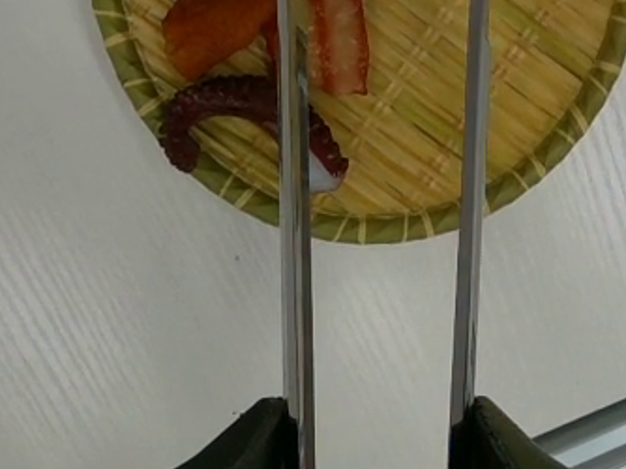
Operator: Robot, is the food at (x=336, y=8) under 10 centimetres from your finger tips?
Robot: No.
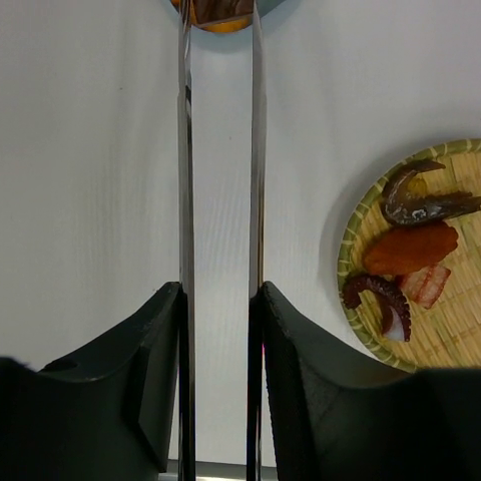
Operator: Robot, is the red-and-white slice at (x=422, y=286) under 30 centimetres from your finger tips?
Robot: Yes.
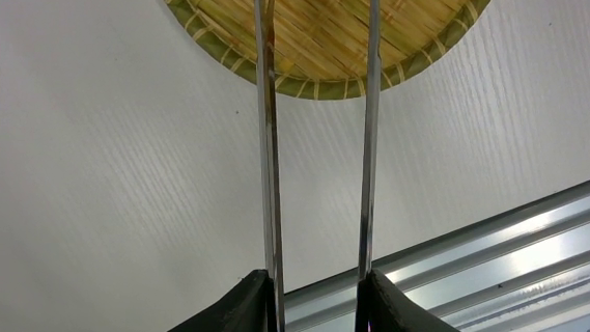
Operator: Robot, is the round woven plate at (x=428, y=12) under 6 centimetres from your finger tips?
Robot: No.
